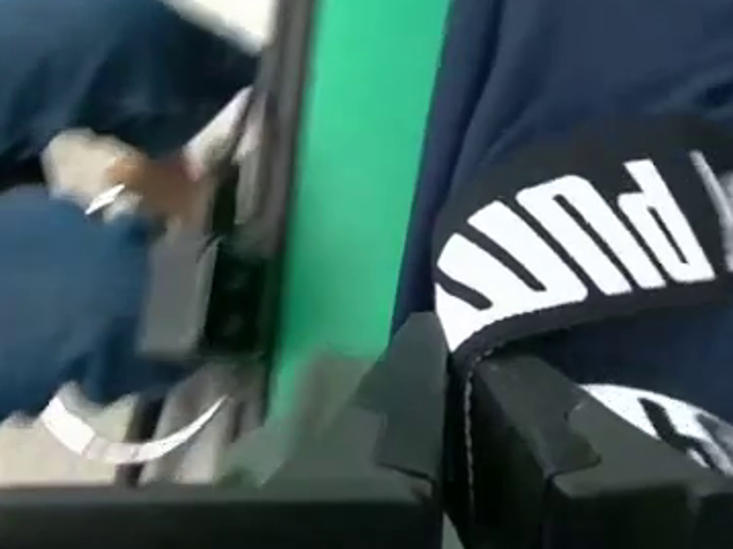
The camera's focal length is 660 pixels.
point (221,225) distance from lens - 266 millimeters
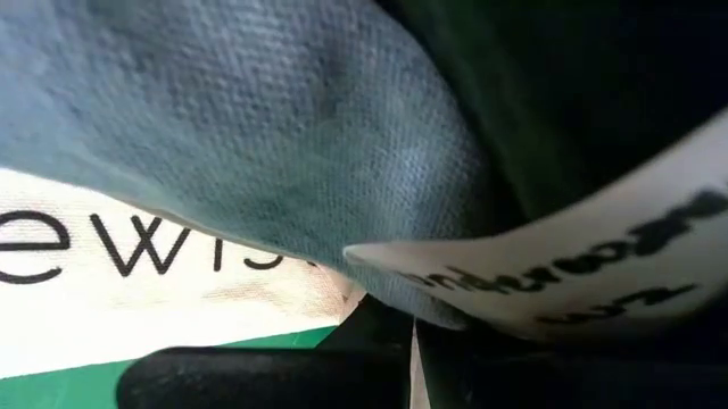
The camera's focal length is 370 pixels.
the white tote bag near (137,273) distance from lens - 104 millimeters
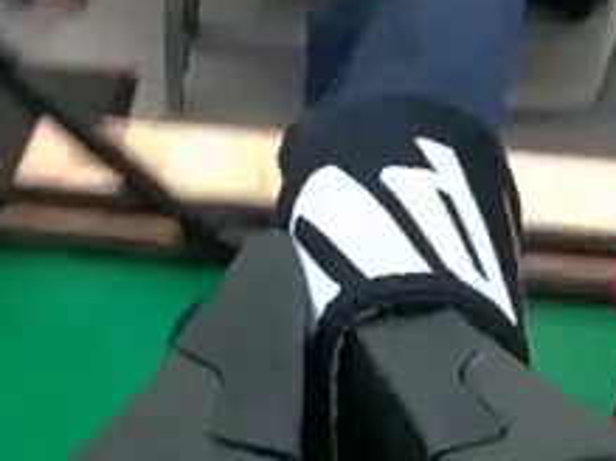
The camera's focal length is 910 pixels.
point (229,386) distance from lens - 69 millimeters
